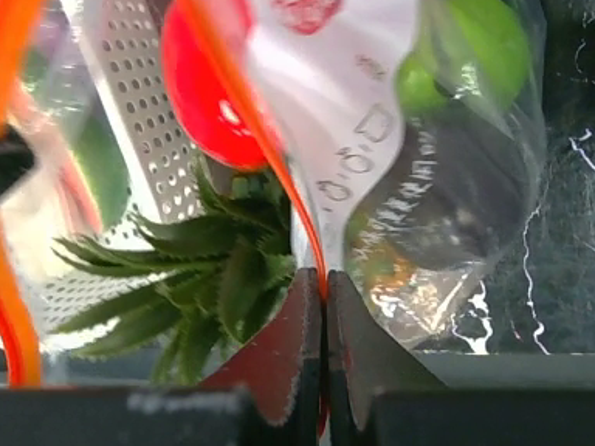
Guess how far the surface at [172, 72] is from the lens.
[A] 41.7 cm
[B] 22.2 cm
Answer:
B
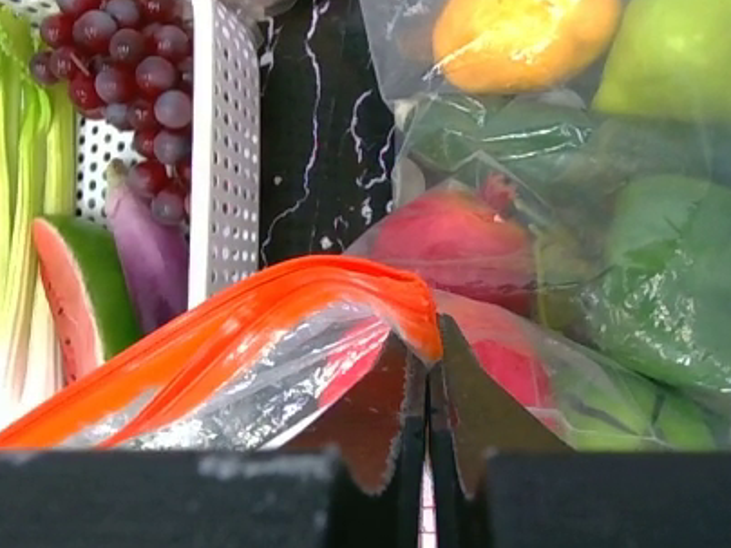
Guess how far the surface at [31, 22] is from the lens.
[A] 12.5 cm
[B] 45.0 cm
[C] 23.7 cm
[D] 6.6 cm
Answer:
B
